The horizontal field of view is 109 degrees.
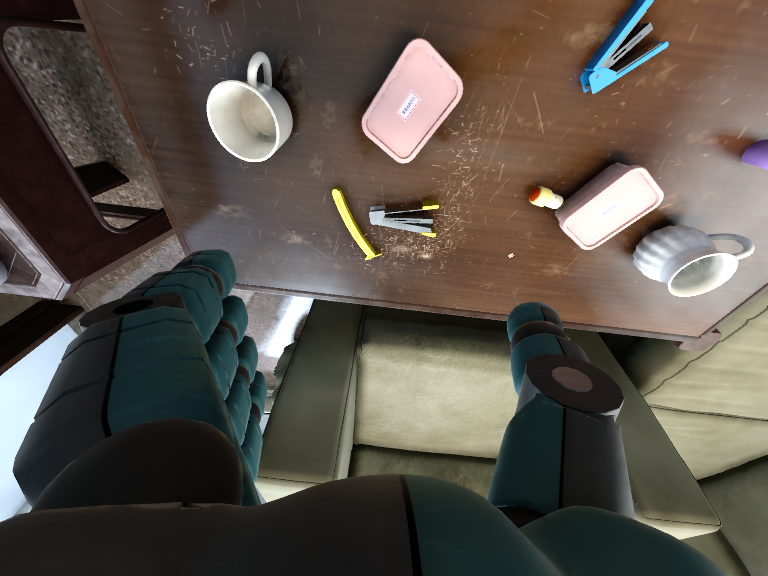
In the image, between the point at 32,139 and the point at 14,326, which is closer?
the point at 32,139

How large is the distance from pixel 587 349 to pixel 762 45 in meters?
0.766

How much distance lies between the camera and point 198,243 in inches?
18.87

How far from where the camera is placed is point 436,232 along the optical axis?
1.433ft

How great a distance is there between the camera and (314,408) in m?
0.638

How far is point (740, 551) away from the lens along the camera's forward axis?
3.153 feet

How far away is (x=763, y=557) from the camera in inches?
35.30

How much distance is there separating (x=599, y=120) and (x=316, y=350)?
71.8 centimetres

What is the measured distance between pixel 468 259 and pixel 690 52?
0.320 metres

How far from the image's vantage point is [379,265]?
1.590ft

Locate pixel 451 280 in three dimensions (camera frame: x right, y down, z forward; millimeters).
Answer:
(122, -14, 496)

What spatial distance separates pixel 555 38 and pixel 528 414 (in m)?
0.382

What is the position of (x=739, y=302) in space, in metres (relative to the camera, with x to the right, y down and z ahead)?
(0.631, 0.026, 0.487)

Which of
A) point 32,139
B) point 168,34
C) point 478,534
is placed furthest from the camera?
point 32,139

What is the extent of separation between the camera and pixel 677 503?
57.0cm

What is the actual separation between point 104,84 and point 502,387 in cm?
131.4

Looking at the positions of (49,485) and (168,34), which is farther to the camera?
(168,34)

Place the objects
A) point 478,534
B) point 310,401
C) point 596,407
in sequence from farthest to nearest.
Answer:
point 310,401, point 596,407, point 478,534

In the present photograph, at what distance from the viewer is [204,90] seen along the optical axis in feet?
1.099

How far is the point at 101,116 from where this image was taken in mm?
742

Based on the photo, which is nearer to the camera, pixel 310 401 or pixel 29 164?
pixel 29 164

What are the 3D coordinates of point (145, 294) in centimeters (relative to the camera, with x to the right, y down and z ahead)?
(-8.1, 0.2, 9.3)

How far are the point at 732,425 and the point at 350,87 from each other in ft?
4.550
